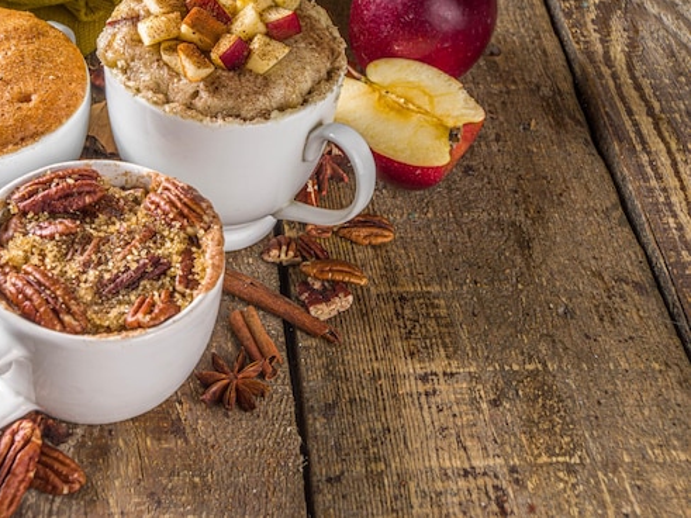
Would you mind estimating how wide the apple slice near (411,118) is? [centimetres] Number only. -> 7
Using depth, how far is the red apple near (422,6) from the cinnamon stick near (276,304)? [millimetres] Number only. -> 177
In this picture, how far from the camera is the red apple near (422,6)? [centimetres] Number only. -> 71
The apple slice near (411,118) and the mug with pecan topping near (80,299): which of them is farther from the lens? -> apple slice
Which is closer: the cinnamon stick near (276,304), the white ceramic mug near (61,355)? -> white ceramic mug
